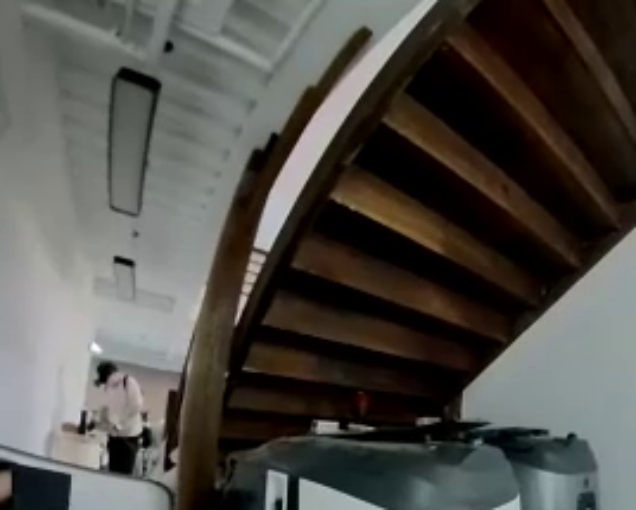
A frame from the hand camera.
What distance separates the point at x=414, y=91 from the camera, in meters? Leave out the unit.

1.20

Quick one: depth of the point at x=539, y=364, in meters? Leave out the unit.

1.58

From where the camera is, is the point at x=383, y=409 the more distant one compared to the point at x=544, y=55? (Y/N)

Y.

Estimate depth: the point at x=221, y=319. In meters, please. Leave out the unit.

1.78

How far are the point at x=539, y=364 and the point at x=414, y=91 from each other, in meters? Leave out the unit.

1.46

From where this photo was taken, how far away is the point at x=494, y=413, in meters? Leave out the unit.

1.74

How far is the point at x=302, y=295 located from the point at x=383, y=409, in meters? Leave out the unit.

0.99

Report the depth value at the point at x=302, y=295. In meters, please. Leave out the unit.

1.64

